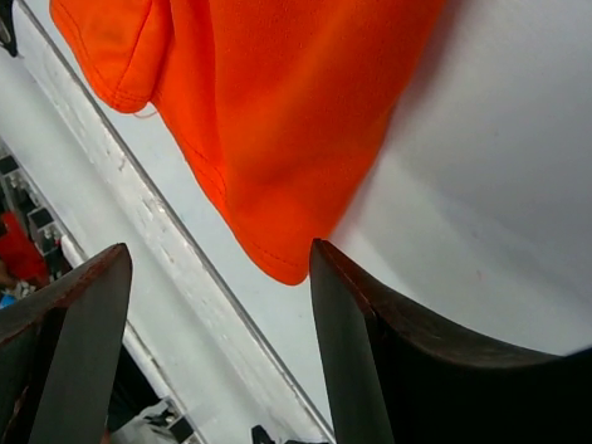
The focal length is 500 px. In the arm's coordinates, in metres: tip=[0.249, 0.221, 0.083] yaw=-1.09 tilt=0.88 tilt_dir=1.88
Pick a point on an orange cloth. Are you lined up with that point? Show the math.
Orange cloth: at (264, 10)
Going straight down, the gripper lands at: (331, 180)
Gap right in the picture ≈ -0.028 m
Gap up in the picture ≈ 0.053 m
Picture right, in the arm's axes = (cos(yaw), sin(yaw)) = (cos(-1.09), sin(-1.09)) = (0.462, -0.887)
Picture up, in the arm's axes = (-sin(yaw), cos(yaw)) = (0.887, 0.462)
Move = gap right × picture right + gap up × picture up = -0.028 × (0.462, -0.887) + 0.053 × (0.887, 0.462) = (0.034, 0.049) m
Target = tip + move = (0.249, 0.221) + (0.034, 0.049) = (0.283, 0.270) m
Length of the move = √(0.034² + 0.049²) = 0.060 m
Lined up (within 0.02 m)? 0.060 ≥ 0.02, so no
